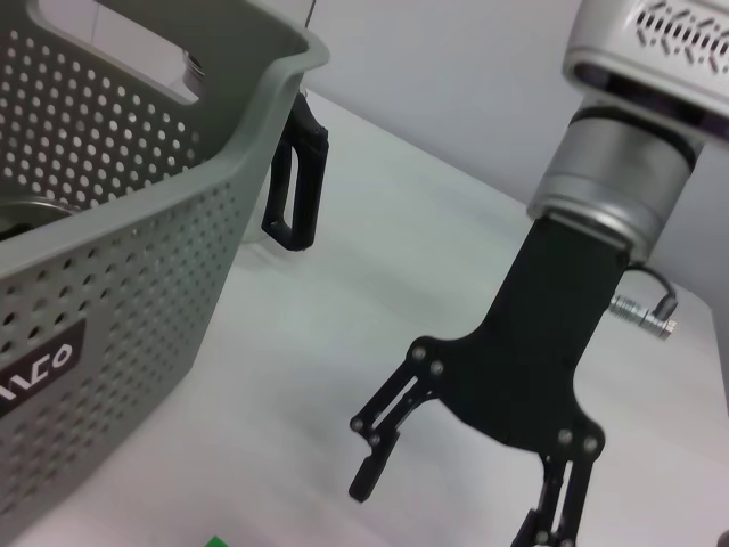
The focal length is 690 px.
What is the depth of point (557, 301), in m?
0.28
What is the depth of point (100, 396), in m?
0.27
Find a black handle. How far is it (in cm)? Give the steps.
Location: (304, 137)
Edges: (285, 247), (308, 109)
Apparent size = sqrt((308 - 285)^2 + (247 - 109)^2) = 140 px
Actual size ≈ 10.1 cm
Depth = focal length * actual size / apparent size = 690 * 10.1 / 140 = 49.8 cm
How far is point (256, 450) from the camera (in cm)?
36.3
